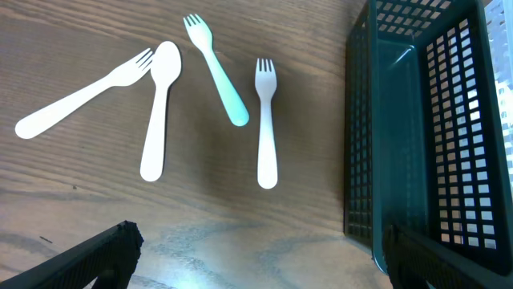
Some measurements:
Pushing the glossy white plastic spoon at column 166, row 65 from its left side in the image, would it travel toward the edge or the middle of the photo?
The middle.
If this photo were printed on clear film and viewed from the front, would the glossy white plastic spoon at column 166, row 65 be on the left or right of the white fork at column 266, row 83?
Left.
